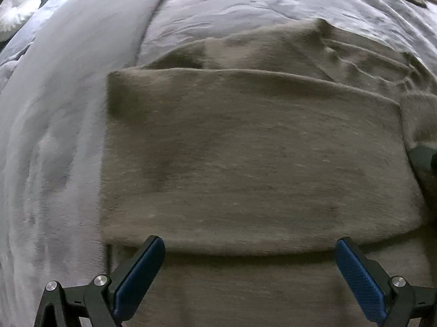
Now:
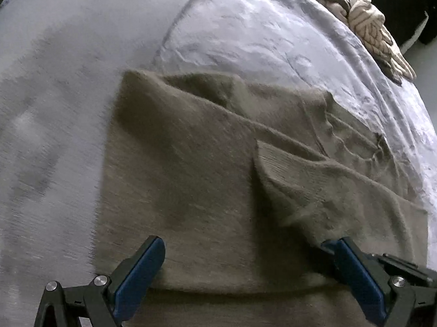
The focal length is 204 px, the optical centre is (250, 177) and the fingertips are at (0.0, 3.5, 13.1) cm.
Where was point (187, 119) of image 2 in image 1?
[156, 90]
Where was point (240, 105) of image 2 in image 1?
[215, 61]
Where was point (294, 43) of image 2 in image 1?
out of view
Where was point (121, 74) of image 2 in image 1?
[107, 78]
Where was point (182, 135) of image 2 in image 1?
[154, 104]
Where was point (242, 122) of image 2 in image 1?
[213, 74]
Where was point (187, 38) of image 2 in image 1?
[162, 27]
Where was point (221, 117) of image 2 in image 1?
[191, 77]
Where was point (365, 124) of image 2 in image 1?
[385, 44]
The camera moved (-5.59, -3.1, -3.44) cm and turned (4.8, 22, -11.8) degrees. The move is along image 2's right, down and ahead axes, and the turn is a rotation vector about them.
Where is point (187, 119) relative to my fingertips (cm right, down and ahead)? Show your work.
In image 1: (156, 90)
Lens distortion: too large to triangulate
Depth by eye ≈ 13.5 cm
Right of the camera ≈ -4.5 cm
Down from the camera ≈ -4.1 cm
Offset = (right, down, depth) - fingertips = (-4.5, -4.1, 13.5) - (0.0, 3.5, 13.1) = (-4.5, -7.6, 0.4) cm
Is that point where the fingertips would close? no
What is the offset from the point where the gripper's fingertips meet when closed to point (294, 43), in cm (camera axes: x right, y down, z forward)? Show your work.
In image 1: out of view, so can't triangulate
Depth by eye ≈ 22.7 cm
Right of the camera ≈ 5.9 cm
Down from the camera ≈ -18.1 cm
Offset = (right, down, depth) - fingertips = (5.9, -18.1, 22.7) - (0.0, 3.5, 13.1) = (5.9, -21.6, 9.6) cm
Is that point where the fingertips would close? no
